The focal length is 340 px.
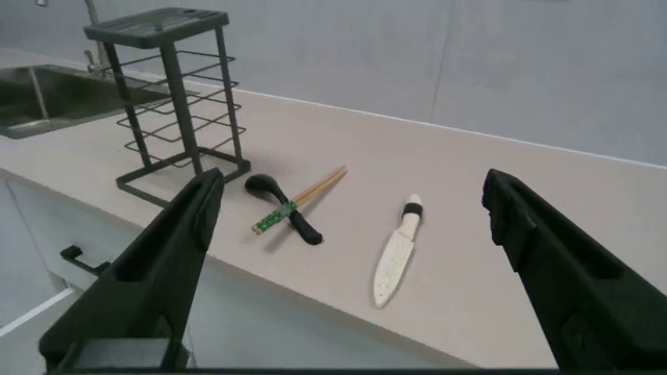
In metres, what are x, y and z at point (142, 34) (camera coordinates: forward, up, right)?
(0.337, 0.152, -0.190)

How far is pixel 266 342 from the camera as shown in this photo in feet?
1.306

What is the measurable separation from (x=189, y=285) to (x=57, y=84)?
1357 millimetres

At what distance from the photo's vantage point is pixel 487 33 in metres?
0.687

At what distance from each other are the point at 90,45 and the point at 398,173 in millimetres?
1229

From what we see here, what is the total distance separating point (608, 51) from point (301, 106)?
0.643m

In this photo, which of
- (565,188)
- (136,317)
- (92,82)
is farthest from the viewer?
(92,82)

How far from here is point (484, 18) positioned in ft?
2.224

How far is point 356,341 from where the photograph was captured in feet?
1.061

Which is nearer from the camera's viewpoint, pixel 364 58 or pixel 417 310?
pixel 417 310

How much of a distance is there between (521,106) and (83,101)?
4.061 ft

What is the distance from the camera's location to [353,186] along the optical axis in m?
0.498

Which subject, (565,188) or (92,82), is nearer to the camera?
(565,188)

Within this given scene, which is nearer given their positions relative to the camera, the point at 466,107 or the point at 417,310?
the point at 417,310

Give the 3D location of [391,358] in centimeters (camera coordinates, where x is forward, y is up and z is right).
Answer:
(31.5, -16.2, 5.6)

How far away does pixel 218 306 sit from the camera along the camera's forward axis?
40.9 cm

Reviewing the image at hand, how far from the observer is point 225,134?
2.123ft

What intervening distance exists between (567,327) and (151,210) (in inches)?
17.13

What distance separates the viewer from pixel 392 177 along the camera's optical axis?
21.03 inches

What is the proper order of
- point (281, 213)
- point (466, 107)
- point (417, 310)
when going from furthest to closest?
point (466, 107), point (281, 213), point (417, 310)

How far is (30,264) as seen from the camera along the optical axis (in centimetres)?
65.6

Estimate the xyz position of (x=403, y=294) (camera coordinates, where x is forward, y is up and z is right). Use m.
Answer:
(0.319, -0.102, 0.069)

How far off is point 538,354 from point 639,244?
10.62 inches
